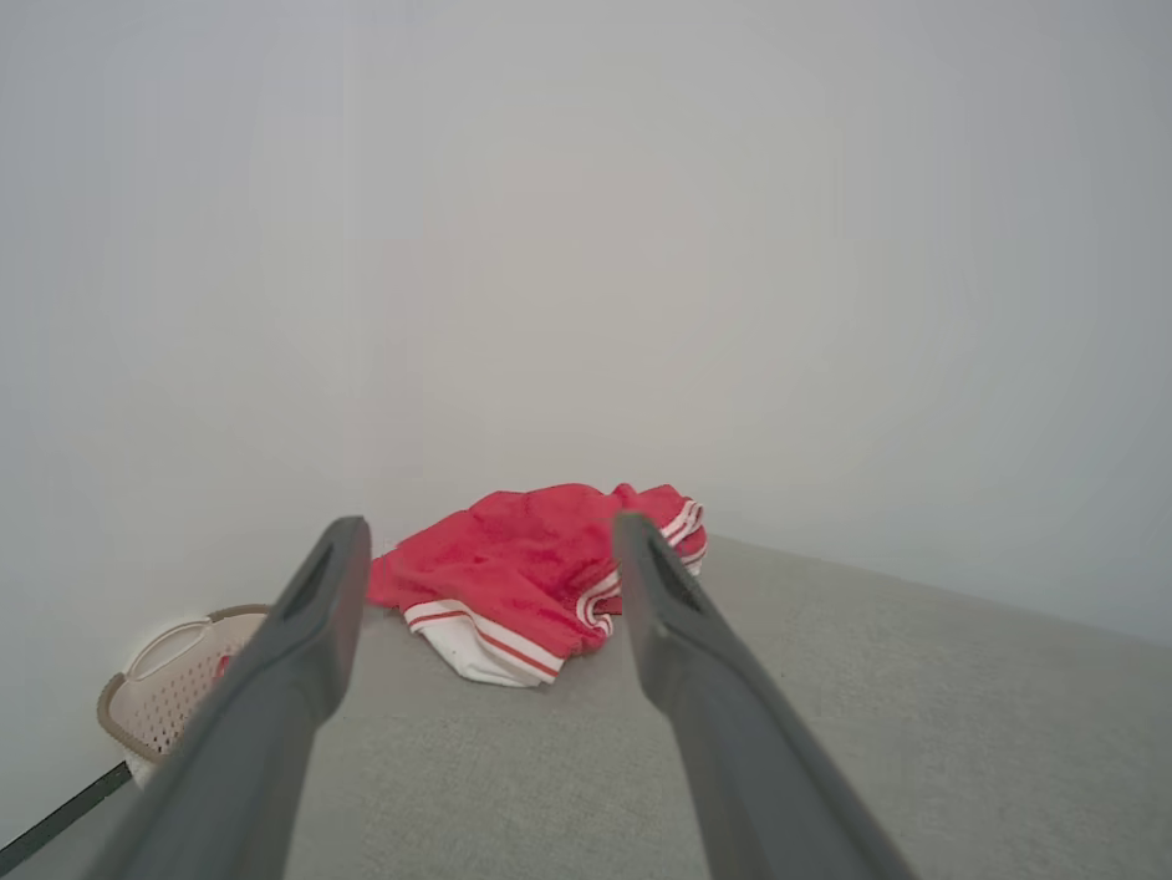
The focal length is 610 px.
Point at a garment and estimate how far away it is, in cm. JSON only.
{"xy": [499, 583], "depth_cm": 38.6}
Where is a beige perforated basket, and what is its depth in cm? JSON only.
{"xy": [151, 695], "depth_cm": 70.0}
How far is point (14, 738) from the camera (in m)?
0.588
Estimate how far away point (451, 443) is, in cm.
89.0
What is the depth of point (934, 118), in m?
0.524
